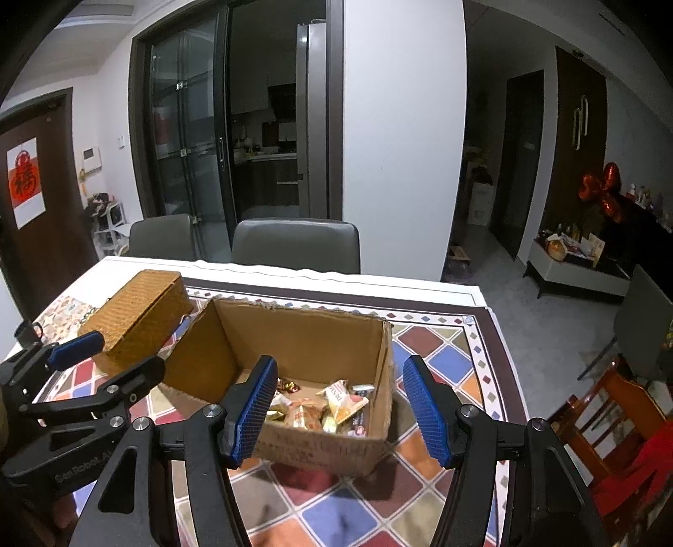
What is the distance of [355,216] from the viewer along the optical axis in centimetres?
133.5

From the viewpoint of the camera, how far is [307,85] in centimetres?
115.0

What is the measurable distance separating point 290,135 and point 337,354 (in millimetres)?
3604

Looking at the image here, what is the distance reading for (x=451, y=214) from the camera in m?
1.232

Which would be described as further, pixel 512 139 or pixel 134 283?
pixel 512 139

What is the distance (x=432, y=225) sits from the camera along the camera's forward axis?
1.291 m

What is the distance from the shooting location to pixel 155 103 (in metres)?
1.117

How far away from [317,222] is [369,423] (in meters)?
0.528

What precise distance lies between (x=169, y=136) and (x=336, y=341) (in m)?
1.892

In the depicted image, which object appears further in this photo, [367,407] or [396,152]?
[396,152]

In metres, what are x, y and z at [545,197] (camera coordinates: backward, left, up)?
(-1.640, -1.805, 0.810)

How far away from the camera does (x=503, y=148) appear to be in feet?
7.743

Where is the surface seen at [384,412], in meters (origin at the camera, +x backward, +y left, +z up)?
(-0.199, -0.037, -0.104)

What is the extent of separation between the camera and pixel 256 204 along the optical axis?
3.388m

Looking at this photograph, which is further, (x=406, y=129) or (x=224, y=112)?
(x=224, y=112)

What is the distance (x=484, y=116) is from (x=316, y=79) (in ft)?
9.763

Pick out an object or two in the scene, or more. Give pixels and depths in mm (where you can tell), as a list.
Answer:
- snacks [332, 408]: 312 mm
- red cushion [642, 468]

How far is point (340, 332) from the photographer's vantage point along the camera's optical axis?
30.7 cm
